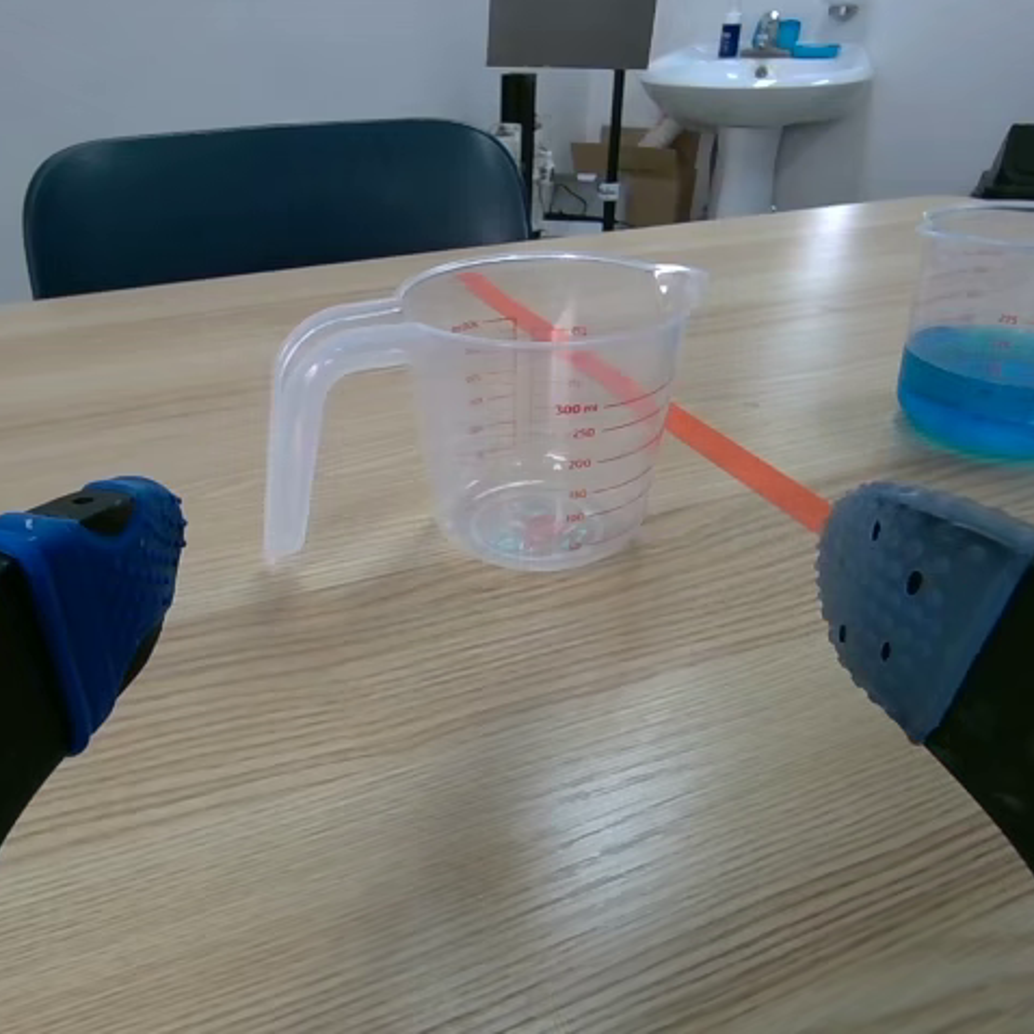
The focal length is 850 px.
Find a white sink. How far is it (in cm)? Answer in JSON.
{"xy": [753, 78], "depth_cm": 171.2}
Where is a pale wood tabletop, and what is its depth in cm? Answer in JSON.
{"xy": [370, 862], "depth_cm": 19.3}
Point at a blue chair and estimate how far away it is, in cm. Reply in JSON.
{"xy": [262, 204], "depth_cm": 70.9}
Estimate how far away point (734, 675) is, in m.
0.244
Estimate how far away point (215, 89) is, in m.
1.266
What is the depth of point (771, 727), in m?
0.226
